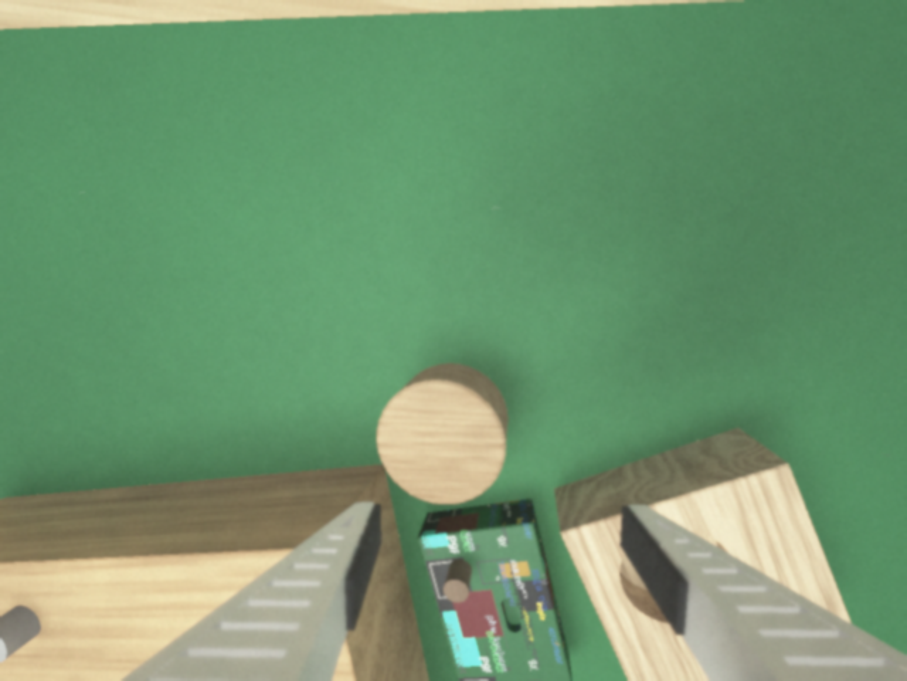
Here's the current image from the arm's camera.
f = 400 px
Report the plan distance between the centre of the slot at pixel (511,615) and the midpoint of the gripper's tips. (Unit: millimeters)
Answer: 72 mm.
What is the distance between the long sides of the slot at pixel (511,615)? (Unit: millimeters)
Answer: 6 mm.
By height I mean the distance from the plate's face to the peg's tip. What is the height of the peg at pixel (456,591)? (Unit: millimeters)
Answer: 11 mm.
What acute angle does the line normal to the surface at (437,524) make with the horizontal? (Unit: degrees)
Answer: 0 deg.
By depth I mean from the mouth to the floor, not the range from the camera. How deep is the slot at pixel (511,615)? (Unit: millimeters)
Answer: 4 mm.
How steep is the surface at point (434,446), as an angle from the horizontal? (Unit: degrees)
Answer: 0 deg.
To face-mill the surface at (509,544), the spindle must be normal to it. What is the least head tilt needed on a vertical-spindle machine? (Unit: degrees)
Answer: 0 deg.
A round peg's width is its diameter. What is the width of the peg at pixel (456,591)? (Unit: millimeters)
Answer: 9 mm.
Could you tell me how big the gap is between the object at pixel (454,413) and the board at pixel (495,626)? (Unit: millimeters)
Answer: 17 mm.
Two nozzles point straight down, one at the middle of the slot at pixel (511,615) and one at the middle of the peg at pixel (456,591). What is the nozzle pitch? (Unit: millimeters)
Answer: 26 mm.
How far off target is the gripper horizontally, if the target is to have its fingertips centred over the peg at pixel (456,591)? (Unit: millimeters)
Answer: 57 mm.
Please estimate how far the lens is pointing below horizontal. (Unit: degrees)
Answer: 76 deg.
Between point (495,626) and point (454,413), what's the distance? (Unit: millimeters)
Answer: 92 mm.
